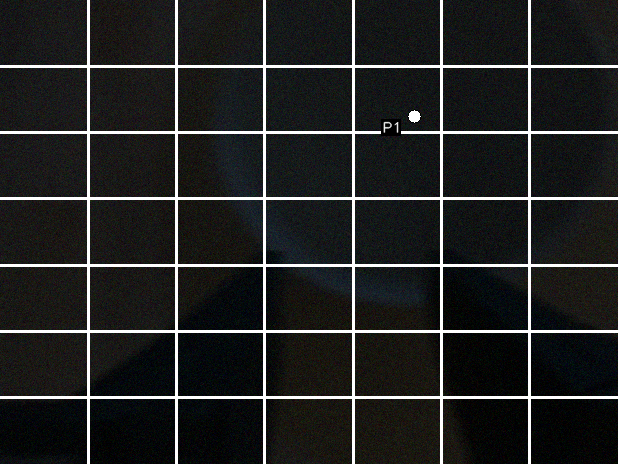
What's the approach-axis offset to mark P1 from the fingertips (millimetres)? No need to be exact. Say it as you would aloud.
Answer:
Two hundred six millimetres.
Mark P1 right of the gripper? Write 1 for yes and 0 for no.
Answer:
1
